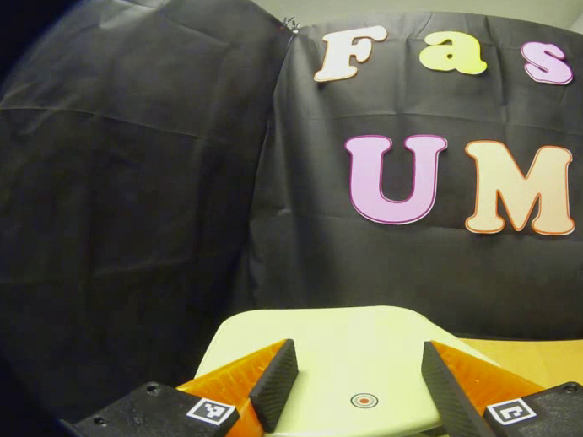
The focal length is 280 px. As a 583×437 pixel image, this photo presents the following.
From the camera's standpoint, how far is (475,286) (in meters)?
0.561

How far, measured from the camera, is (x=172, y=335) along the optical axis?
0.637 metres

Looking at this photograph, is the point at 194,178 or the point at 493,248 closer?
the point at 493,248

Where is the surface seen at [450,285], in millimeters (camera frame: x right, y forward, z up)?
(416, 596, -207)

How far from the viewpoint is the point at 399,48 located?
0.677m

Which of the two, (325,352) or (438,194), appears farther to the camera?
(438,194)

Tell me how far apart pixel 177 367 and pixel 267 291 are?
0.434m

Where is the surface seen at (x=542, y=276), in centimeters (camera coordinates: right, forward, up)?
(65.2, 45.8, -17.8)

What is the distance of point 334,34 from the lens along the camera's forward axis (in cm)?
80.1

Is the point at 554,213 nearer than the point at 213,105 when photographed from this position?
Yes

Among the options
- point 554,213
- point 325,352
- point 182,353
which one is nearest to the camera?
point 325,352

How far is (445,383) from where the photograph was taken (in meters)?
0.082

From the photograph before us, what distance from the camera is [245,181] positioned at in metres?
0.864

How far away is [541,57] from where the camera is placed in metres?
0.417

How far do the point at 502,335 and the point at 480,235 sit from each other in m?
0.350

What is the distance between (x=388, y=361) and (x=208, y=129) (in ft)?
2.450

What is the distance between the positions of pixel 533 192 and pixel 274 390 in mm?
763

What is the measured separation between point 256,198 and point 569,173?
0.993 metres

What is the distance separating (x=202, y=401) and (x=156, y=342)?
0.682 metres

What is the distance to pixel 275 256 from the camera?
870mm

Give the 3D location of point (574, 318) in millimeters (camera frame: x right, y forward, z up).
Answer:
(767, 371, -331)

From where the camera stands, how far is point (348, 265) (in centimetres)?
74.5

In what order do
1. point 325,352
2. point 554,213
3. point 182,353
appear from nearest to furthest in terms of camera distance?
1. point 325,352
2. point 554,213
3. point 182,353
